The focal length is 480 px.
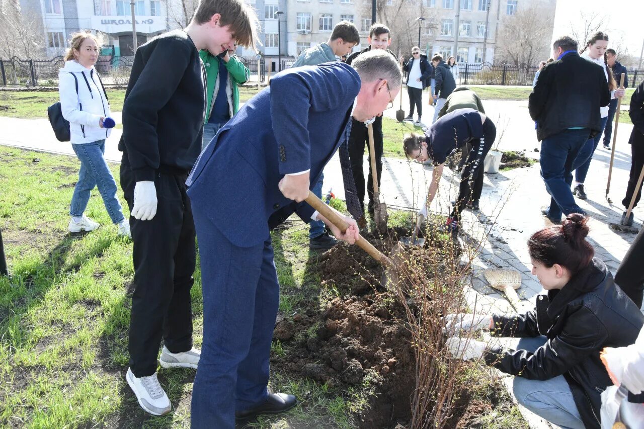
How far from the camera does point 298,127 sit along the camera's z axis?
1.75 m

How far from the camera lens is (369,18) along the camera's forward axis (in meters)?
51.4

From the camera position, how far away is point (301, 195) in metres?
1.88

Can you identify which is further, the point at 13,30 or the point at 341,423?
the point at 13,30

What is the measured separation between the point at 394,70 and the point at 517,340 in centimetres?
171

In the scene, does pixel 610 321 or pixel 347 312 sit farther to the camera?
pixel 347 312

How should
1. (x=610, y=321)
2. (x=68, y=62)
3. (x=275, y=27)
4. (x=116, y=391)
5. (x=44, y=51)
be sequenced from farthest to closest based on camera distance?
1. (x=275, y=27)
2. (x=44, y=51)
3. (x=68, y=62)
4. (x=116, y=391)
5. (x=610, y=321)

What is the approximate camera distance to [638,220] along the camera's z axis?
18.2 ft

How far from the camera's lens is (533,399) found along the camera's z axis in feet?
7.66

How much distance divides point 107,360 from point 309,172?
1985mm

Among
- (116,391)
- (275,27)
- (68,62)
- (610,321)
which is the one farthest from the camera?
(275,27)

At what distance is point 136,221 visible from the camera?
7.73 ft

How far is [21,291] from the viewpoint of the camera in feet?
12.1

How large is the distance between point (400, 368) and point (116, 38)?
54011 mm

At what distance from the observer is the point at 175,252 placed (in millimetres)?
2527

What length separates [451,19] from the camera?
53938 mm

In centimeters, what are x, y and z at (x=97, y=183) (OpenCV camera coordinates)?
(-219, -31, 470)

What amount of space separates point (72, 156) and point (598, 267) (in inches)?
343

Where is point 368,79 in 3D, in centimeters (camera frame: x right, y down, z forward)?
(21, -60, 214)

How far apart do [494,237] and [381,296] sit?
7.64ft

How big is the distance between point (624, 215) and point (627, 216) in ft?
0.44

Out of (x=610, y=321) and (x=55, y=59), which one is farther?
(x=55, y=59)

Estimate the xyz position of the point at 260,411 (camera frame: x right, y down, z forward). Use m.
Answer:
(-0.32, 1.02, 2.47)
